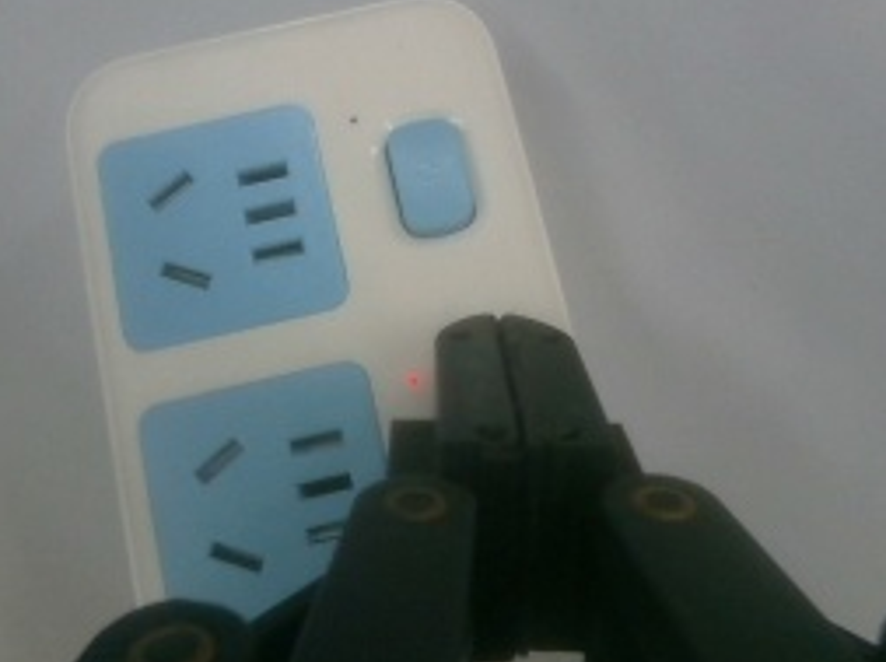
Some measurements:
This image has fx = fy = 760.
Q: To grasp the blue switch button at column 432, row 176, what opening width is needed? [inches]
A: 0.5
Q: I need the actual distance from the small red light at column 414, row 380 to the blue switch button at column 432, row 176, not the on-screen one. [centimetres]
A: 3.1
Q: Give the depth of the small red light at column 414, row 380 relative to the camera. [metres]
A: 0.111
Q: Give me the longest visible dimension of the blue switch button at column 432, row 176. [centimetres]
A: 1.8
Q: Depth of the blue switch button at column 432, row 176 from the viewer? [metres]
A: 0.114
